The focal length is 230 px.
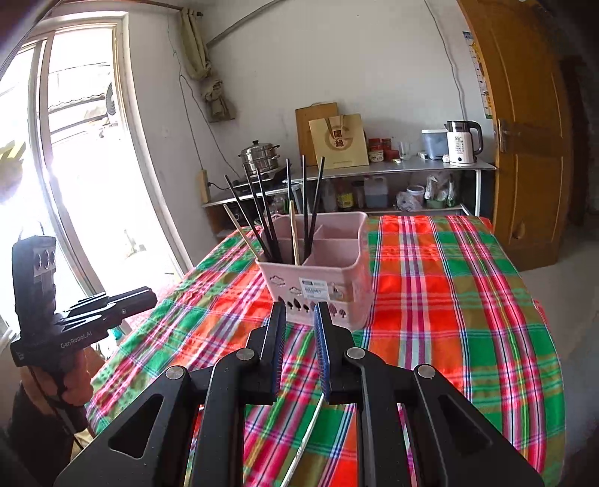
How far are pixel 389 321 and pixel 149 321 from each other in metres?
0.48

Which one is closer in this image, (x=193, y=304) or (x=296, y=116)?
(x=193, y=304)

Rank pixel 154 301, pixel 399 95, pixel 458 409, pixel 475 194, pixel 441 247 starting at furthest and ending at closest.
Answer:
pixel 399 95, pixel 475 194, pixel 441 247, pixel 154 301, pixel 458 409

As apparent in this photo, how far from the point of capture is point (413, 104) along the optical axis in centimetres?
114.7

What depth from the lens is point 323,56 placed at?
3.803 feet

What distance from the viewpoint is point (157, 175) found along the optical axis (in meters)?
1.17

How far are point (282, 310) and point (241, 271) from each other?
1.414 feet

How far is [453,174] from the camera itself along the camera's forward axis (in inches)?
46.09

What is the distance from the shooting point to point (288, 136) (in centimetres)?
155.6

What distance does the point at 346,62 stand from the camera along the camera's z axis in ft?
3.75

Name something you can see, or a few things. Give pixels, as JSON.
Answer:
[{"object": "black chopsticks", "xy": [305, 202]}, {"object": "large window", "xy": [75, 149]}]

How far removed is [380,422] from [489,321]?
0.32 metres

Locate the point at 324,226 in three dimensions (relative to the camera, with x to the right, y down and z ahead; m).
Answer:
(0.040, -0.038, 0.350)

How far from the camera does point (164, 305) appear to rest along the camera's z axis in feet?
1.50

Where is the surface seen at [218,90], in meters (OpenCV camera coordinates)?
(-0.619, -1.264, 1.403)

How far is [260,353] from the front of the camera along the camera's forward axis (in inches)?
3.16

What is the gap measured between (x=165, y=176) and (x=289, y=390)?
142.3cm

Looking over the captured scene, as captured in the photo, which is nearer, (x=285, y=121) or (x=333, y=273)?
(x=333, y=273)
